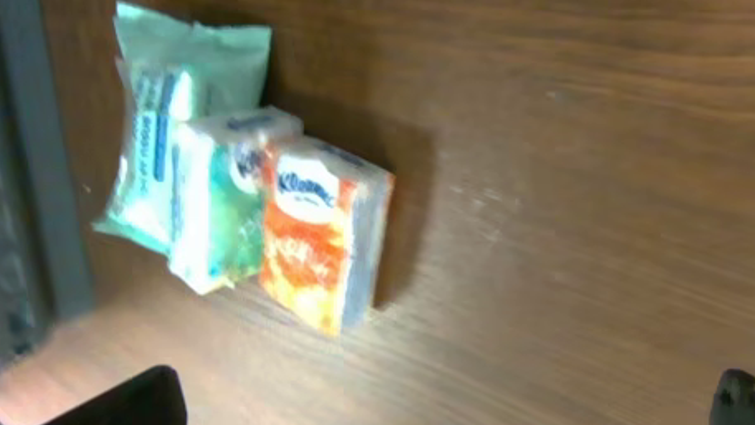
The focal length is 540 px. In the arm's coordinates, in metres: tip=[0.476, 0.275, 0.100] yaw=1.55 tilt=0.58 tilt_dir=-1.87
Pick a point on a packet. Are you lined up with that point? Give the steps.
Packet: pixel (223, 143)
Going straight down, the gripper lands at: (611, 236)
Error right in the picture ≈ -0.144 m
Error up in the picture ≈ 0.023 m
Picture right, in the arm's axes = (cos(yaw), sin(yaw)) = (cos(1.55), sin(1.55)) = (0.021, 1.000)
Picture up, in the arm's axes = (-sin(yaw), cos(yaw)) = (-1.000, 0.021)
Move = error right × picture right + error up × picture up = -0.144 × (0.021, 1.000) + 0.023 × (-1.000, 0.021) = (-0.026, -0.144) m
Target = tip + move = (0.476, 0.275) + (-0.026, -0.144) = (0.450, 0.131) m
Length of the move = √((-0.026)² + (-0.144)²) = 0.146 m
Lined up (within 0.02 m)? 0.146 ≥ 0.02, so no
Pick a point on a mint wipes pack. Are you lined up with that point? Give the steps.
Mint wipes pack: pixel (190, 63)
Going straight down, the gripper lands at: (611, 236)
Error right in the picture ≈ -0.182 m
Error up in the picture ≈ 0.052 m
Picture right, in the arm's axes = (cos(yaw), sin(yaw)) = (cos(1.55), sin(1.55)) = (0.021, 1.000)
Picture up, in the arm's axes = (-sin(yaw), cos(yaw)) = (-1.000, 0.021)
Move = error right × picture right + error up × picture up = -0.182 × (0.021, 1.000) + 0.052 × (-1.000, 0.021) = (-0.056, -0.181) m
Target = tip + move = (0.476, 0.275) + (-0.056, -0.181) = (0.420, 0.094) m
Length of the move = √((-0.056)² + (-0.181)²) = 0.189 m
Lined up (within 0.02 m)? 0.189 ≥ 0.02, so no
